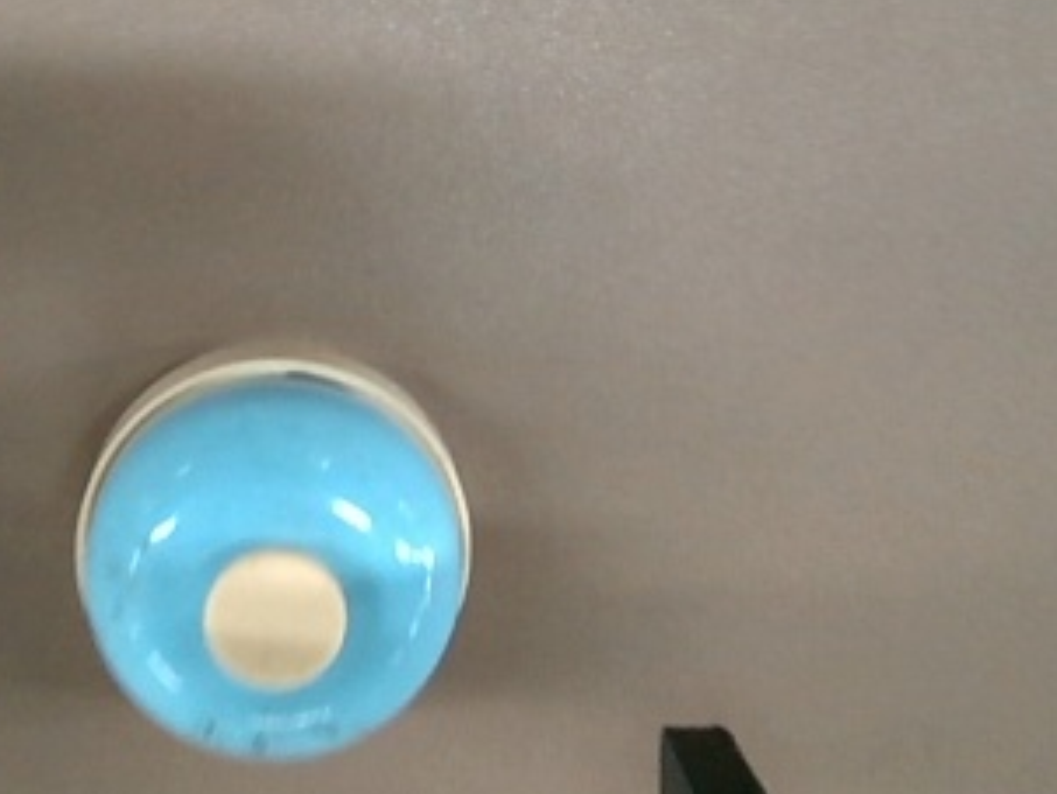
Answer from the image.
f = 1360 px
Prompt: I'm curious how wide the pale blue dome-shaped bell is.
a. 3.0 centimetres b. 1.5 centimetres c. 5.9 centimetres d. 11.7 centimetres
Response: c

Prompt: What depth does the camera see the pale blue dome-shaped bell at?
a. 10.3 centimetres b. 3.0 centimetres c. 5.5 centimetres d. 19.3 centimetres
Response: d

